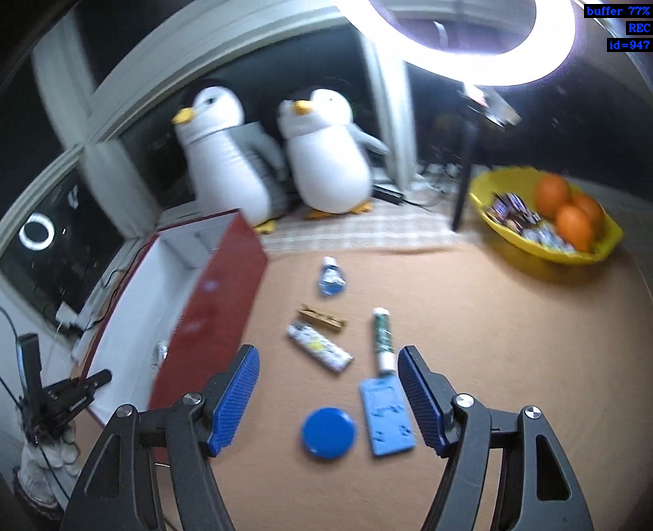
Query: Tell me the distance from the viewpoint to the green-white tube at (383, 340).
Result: It's 24.6 centimeters away.
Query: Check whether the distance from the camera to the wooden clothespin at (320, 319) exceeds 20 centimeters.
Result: yes
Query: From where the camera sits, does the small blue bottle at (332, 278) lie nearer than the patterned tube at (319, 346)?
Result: no
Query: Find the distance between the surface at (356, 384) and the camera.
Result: 23.8 centimeters.
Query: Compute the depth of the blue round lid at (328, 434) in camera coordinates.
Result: Its depth is about 20.0 centimeters.
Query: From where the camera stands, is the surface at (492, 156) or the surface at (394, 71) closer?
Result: That's the surface at (394, 71).
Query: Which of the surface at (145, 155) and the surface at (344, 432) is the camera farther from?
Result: The surface at (145, 155) is deeper.
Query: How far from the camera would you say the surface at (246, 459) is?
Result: The depth is 20.7 centimeters.
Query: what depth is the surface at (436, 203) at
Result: It's roughly 37.8 centimeters from the lens.
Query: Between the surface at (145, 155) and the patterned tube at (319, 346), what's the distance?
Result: ~66.2 centimeters
